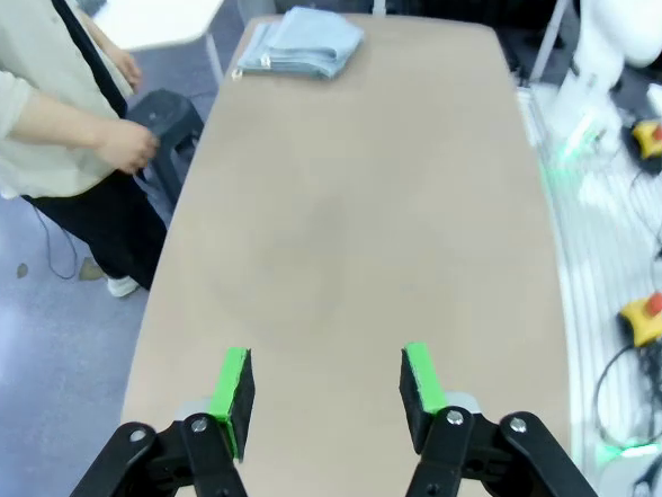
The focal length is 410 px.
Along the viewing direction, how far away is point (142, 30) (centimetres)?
The depth is 91.7cm.

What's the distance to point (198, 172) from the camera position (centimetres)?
Somewhere near 65.5cm.

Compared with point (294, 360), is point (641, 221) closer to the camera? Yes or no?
No.

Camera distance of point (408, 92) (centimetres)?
72.8cm.

